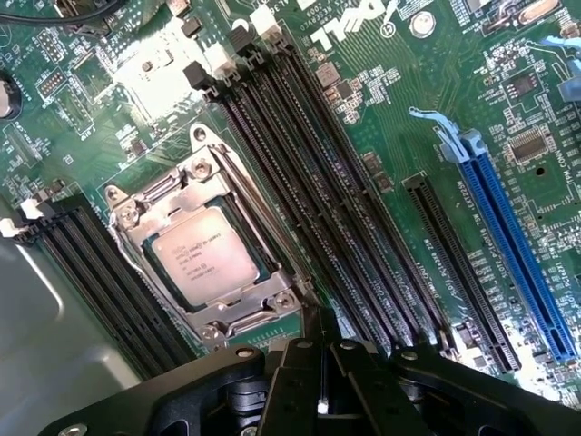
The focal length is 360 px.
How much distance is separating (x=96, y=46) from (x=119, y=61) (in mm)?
12

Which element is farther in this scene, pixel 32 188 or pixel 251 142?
pixel 32 188

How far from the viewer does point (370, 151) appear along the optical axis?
0.14 metres

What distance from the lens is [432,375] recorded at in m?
0.09

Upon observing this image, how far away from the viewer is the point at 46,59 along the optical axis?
6.21 inches

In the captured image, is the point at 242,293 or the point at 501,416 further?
the point at 242,293

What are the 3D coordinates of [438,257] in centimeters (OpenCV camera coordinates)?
(6.1, 1.5, 14.7)

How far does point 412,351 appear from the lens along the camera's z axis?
10.6cm

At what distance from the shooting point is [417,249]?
0.484ft

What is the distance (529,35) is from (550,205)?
0.06 m

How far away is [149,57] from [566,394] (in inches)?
9.02

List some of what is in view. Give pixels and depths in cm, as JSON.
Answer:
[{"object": "green motherboard", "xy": [381, 136], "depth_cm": 13.7}]

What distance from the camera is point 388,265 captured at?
15.0cm

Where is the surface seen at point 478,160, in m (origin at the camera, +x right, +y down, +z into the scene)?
(0.065, -0.021, 0.121)

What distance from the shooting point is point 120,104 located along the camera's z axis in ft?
0.51

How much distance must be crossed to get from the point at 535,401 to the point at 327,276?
0.09 m

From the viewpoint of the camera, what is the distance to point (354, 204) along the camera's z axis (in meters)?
0.14
